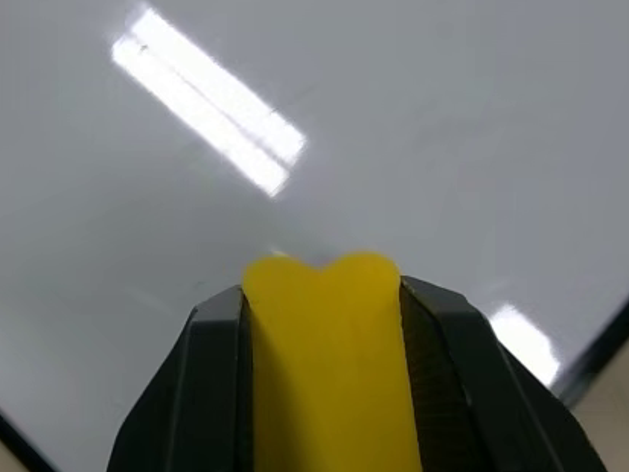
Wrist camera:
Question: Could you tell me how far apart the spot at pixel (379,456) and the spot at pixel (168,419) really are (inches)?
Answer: 1.3

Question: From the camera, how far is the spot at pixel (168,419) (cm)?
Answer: 6.6

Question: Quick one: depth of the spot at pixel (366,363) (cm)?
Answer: 8.7

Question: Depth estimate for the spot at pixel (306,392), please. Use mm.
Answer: 84

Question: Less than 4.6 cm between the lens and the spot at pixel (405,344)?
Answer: No.

